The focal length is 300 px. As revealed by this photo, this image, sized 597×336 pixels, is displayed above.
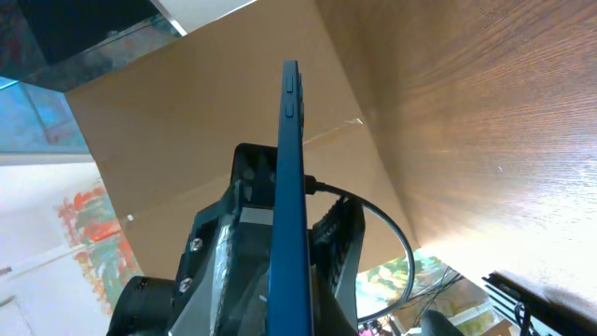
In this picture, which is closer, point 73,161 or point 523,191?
point 523,191

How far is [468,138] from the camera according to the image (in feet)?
1.323

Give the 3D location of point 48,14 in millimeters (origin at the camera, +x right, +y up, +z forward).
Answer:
(-1167, 723, 1419)

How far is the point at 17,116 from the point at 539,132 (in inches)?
95.77

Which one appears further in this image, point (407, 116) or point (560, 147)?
point (407, 116)

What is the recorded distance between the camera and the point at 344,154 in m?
0.833

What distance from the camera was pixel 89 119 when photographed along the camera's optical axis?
0.884m

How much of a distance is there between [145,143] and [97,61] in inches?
44.77

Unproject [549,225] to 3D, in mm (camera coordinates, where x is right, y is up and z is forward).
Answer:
(276, -63, 326)

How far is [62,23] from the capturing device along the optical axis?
141.9cm

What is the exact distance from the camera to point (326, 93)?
831 mm

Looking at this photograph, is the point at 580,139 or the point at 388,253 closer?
the point at 580,139

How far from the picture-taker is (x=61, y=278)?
2.487 m

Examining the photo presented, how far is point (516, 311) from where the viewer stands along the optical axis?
40.9cm

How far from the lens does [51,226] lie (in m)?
2.489

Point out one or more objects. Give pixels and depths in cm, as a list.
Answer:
- phone [291, 215]: 8.1 cm

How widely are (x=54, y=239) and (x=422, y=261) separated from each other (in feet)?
9.758

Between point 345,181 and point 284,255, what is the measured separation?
0.775 metres
